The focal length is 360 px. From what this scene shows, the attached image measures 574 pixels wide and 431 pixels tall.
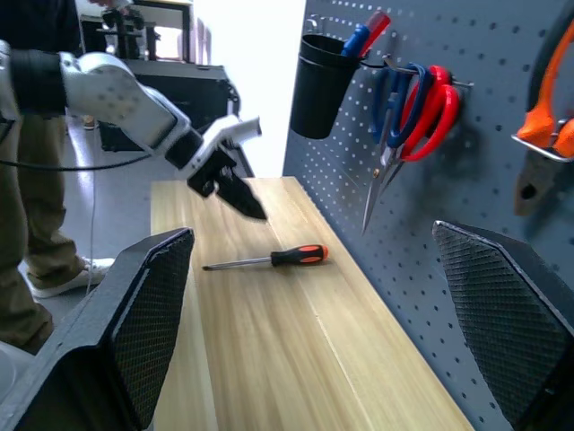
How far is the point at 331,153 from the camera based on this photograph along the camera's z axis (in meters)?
0.607

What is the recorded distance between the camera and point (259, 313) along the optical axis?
1.404 ft

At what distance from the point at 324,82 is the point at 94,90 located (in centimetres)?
25.0

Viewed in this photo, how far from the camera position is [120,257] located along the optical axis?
74 millimetres

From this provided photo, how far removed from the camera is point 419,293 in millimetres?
416

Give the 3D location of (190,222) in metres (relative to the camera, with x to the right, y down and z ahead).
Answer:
(-0.156, 0.014, 0.587)

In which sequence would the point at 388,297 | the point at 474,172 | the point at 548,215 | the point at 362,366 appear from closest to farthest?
1. the point at 548,215
2. the point at 474,172
3. the point at 362,366
4. the point at 388,297

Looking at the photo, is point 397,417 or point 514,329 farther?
point 397,417

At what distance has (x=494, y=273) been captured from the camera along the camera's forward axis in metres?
0.075

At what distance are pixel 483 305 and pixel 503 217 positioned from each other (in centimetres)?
25.6

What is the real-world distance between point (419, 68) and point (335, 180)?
0.299 meters

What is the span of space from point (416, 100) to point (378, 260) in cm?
24.5

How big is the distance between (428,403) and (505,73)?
12.45 inches

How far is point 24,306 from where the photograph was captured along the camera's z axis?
949mm

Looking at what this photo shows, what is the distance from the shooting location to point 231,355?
0.371 meters

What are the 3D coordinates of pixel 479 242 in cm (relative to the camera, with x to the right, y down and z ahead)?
(4.5, 0.7, 8.1)

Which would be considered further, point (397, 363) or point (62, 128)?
point (62, 128)

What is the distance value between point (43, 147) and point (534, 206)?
1.071 metres

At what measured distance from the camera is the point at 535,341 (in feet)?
0.208

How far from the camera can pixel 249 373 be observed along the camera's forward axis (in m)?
0.355

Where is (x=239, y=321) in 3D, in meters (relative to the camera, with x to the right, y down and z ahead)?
(-0.052, 0.126, 0.412)

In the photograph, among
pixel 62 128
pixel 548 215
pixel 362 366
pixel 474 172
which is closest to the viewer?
pixel 548 215

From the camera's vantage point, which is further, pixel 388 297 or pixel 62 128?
pixel 62 128
